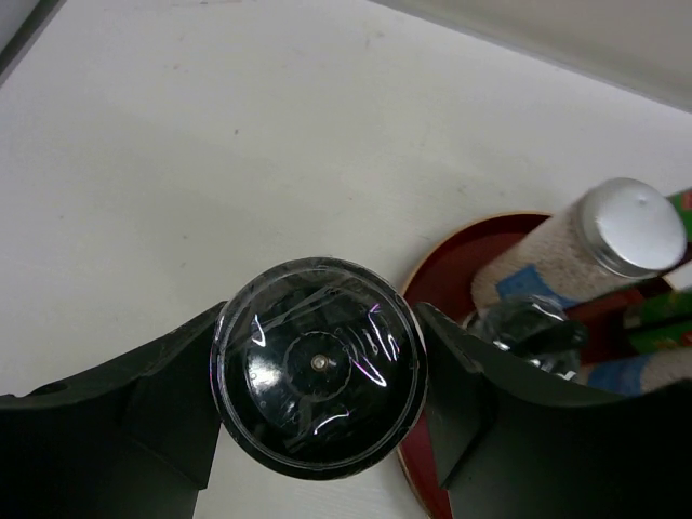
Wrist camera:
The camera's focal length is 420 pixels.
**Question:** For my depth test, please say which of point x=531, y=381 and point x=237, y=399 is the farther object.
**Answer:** point x=237, y=399

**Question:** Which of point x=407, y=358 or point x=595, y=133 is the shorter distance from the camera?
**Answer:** point x=407, y=358

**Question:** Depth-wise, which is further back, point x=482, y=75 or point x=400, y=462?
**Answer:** point x=482, y=75

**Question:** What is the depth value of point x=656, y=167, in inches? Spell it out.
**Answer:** eighteen inches

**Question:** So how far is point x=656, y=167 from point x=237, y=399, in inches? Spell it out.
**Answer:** twenty-one inches

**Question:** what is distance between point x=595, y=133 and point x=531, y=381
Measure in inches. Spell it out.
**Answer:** nineteen inches

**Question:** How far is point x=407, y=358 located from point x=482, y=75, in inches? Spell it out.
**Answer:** seventeen inches

